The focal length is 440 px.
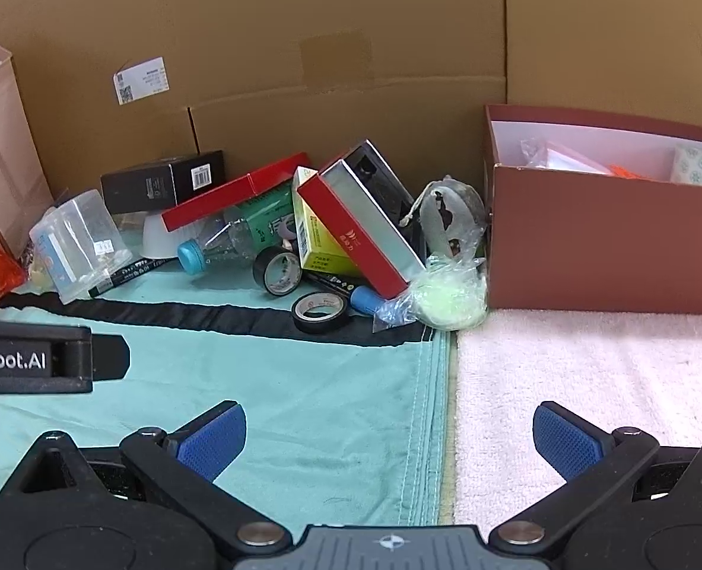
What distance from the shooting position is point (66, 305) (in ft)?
1.202

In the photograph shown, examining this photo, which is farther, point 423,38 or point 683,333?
point 423,38

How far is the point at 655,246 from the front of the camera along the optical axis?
0.606ft

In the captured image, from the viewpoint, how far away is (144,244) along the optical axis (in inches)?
15.21

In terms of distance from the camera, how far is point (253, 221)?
0.355 metres

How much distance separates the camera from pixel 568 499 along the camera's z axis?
0.195 ft

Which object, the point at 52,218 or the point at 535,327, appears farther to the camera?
the point at 52,218

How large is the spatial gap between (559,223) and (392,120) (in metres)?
0.217

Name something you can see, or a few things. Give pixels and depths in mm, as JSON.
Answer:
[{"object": "white towel", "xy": [646, 388], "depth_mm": 191}, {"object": "dark red shoebox", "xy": [652, 239], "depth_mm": 183}]

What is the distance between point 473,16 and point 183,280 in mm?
333

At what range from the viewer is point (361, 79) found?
0.355 m

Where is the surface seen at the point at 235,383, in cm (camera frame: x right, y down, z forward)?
(-6.9, 5.7, 25.0)

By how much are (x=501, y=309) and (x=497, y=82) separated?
19.8 cm

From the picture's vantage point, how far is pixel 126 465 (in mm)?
75

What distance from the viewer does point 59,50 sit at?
0.385 meters

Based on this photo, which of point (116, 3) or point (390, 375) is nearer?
point (390, 375)

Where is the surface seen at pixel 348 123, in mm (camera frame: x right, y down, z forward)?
(-5, -145, 379)

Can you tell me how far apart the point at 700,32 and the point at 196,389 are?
47.6 cm
